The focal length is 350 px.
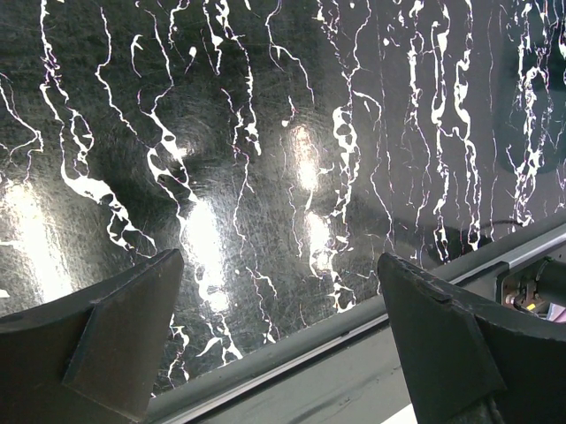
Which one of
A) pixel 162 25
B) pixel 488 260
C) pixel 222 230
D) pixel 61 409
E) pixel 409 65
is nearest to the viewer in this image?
pixel 61 409

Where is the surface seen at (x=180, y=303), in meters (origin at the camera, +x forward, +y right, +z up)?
(0.276, -0.083, -0.071)

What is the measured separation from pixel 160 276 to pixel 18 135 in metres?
0.168

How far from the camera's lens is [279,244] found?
0.310m

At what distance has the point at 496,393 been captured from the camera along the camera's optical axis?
68mm

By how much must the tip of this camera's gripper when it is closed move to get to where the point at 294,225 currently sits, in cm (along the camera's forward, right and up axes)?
(16.5, 1.2, 1.0)

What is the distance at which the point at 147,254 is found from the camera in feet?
0.848

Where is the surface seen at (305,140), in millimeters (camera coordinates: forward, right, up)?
(306, 19, 66)

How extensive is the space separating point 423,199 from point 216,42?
268 mm

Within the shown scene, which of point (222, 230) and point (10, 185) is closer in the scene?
point (10, 185)

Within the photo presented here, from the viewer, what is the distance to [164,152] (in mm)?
253

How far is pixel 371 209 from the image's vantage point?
0.354 m

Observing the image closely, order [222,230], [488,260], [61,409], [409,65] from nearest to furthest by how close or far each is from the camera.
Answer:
[61,409], [222,230], [409,65], [488,260]

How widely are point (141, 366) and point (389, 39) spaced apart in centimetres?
34.6

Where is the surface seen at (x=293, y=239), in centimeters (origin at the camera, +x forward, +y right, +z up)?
(31.6, 0.8, -2.2)

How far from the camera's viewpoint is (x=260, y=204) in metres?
0.295

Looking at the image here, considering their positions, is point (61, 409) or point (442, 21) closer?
point (61, 409)

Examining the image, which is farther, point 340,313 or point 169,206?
point 340,313

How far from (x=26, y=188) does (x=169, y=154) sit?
0.092m

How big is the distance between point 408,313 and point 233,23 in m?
0.246

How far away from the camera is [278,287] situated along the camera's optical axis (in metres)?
0.316

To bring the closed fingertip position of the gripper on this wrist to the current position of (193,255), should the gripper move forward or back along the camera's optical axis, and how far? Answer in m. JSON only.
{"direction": "forward", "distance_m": 0.126}

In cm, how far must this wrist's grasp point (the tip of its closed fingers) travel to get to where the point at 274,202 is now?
15.5

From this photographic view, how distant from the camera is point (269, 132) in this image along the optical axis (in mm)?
289

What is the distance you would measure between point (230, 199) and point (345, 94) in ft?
0.475

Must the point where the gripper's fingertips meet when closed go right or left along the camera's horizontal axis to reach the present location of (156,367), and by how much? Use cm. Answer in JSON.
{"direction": "left", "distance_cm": 4.3}

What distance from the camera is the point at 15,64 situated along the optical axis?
206mm
